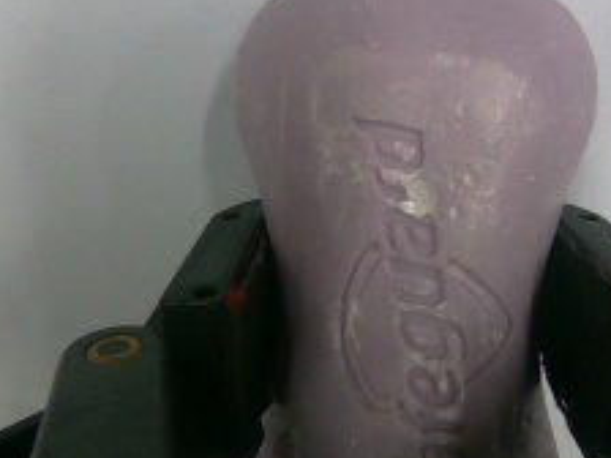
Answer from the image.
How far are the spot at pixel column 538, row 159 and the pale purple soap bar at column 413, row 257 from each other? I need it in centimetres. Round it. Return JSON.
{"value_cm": 2}
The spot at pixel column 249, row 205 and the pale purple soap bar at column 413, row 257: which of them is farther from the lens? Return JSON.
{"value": "spot at pixel column 249, row 205"}
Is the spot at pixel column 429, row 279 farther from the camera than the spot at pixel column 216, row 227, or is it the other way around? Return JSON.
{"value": "spot at pixel column 216, row 227"}
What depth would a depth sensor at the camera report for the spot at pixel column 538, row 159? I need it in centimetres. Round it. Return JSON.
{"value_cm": 7}
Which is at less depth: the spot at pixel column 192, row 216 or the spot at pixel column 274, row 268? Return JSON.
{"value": "spot at pixel column 274, row 268"}
